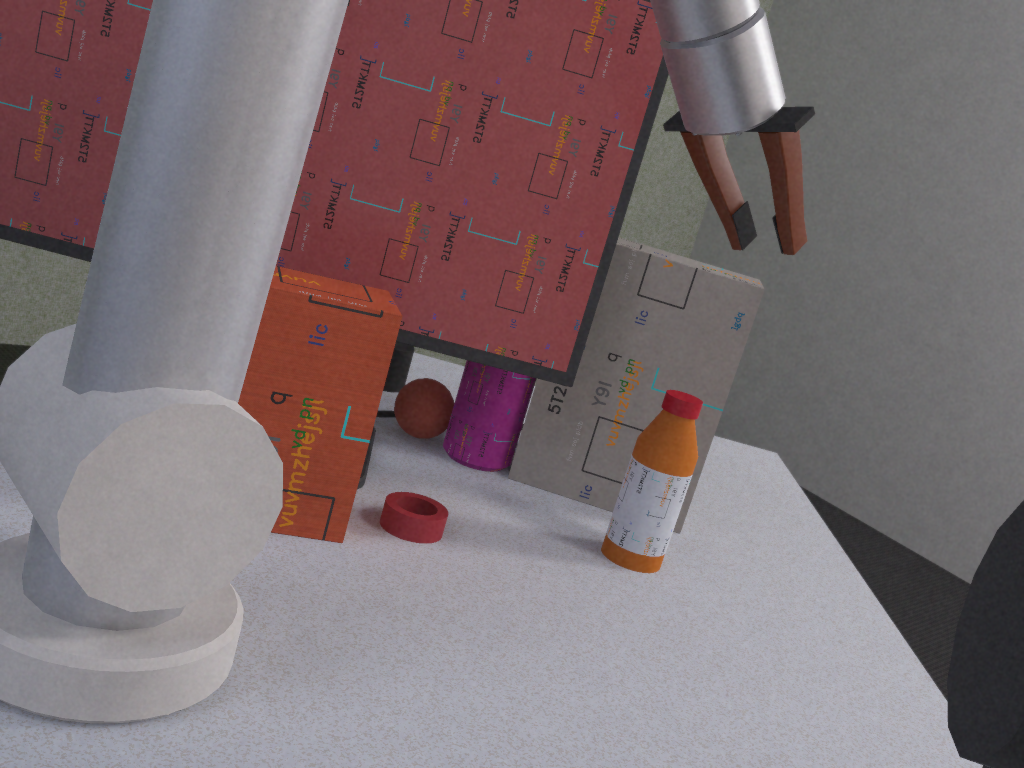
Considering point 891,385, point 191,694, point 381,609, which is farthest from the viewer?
point 891,385

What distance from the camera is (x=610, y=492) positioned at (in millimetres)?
1004

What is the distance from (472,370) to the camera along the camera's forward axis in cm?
99.9

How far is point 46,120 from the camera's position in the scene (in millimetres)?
866

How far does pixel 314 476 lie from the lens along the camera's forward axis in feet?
2.523

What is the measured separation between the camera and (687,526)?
102.9 centimetres

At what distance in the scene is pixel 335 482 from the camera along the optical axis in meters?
0.774

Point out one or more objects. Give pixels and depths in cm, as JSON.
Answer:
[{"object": "box", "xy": [632, 369], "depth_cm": 97.7}]

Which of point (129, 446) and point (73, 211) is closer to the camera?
point (129, 446)

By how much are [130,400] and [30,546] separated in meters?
0.110

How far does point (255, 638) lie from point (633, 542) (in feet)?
1.137

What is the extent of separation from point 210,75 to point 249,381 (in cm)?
29.2

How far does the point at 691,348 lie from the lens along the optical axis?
966mm

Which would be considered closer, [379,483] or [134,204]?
[134,204]

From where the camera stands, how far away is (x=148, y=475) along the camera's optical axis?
19.81 inches

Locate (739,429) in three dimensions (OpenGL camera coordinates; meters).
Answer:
(0.890, -0.178, -4.388)

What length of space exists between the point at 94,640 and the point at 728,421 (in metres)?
4.042

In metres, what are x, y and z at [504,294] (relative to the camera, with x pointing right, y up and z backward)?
(-0.006, 0.074, -0.922)
